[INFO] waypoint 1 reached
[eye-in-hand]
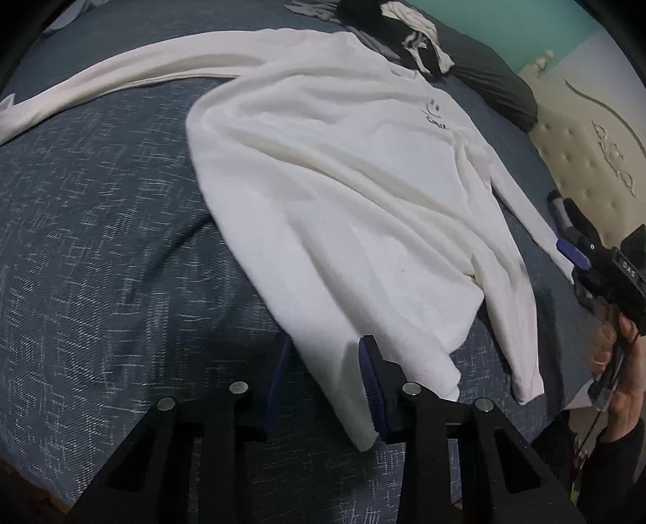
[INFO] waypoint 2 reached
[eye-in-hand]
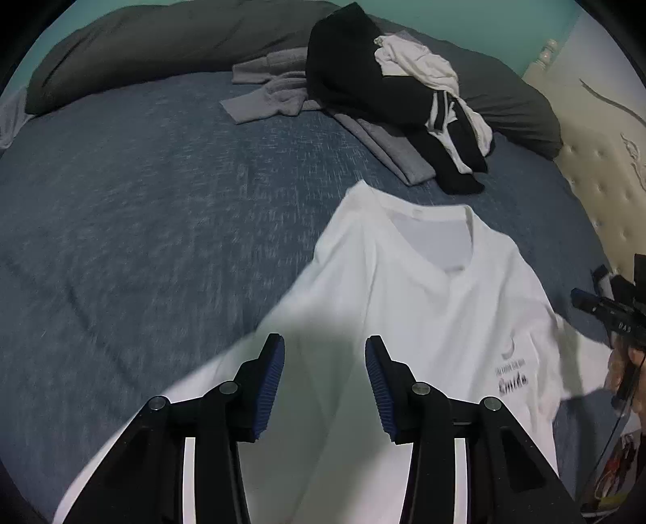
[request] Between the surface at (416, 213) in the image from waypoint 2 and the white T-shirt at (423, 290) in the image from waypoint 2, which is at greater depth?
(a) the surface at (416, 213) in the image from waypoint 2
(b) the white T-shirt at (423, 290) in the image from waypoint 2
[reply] (a) the surface at (416, 213) in the image from waypoint 2
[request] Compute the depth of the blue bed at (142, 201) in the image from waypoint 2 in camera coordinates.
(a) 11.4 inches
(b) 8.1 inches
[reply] (b) 8.1 inches
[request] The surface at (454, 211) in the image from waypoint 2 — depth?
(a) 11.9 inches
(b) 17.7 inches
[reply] (a) 11.9 inches
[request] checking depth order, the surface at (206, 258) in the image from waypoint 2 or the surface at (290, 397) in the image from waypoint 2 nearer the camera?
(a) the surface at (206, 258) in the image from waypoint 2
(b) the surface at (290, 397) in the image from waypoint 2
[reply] (b) the surface at (290, 397) in the image from waypoint 2
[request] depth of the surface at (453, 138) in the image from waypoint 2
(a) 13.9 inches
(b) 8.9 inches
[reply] (a) 13.9 inches
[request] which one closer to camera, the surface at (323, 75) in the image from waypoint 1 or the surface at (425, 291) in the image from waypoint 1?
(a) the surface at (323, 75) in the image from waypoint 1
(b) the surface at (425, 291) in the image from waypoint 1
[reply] (b) the surface at (425, 291) in the image from waypoint 1
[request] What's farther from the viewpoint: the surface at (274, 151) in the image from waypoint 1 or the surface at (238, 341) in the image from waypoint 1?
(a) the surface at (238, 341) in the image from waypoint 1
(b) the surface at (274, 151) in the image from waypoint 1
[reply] (b) the surface at (274, 151) in the image from waypoint 1
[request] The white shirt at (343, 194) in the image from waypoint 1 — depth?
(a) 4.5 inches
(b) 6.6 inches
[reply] (b) 6.6 inches
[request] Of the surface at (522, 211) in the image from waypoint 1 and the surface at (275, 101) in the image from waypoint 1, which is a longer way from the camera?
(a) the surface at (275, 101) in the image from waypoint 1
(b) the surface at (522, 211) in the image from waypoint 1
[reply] (b) the surface at (522, 211) in the image from waypoint 1
